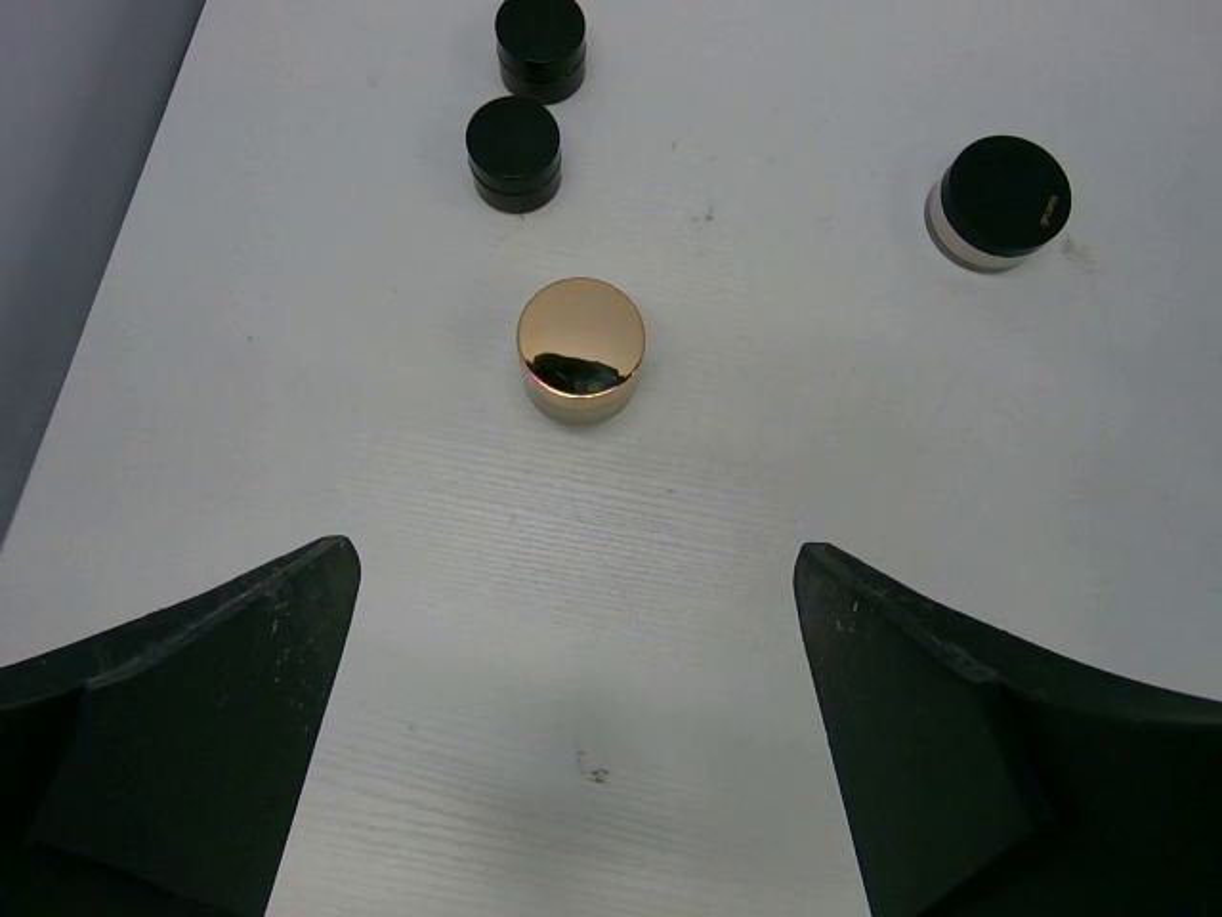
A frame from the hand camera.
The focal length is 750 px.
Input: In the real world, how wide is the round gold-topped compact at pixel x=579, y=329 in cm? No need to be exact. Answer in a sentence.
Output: The width of the round gold-topped compact at pixel x=579, y=329 is 5 centimetres.
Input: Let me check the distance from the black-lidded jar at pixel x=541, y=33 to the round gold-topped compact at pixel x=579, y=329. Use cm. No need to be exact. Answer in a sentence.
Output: The direct distance between the black-lidded jar at pixel x=541, y=33 and the round gold-topped compact at pixel x=579, y=329 works out to 16 centimetres.
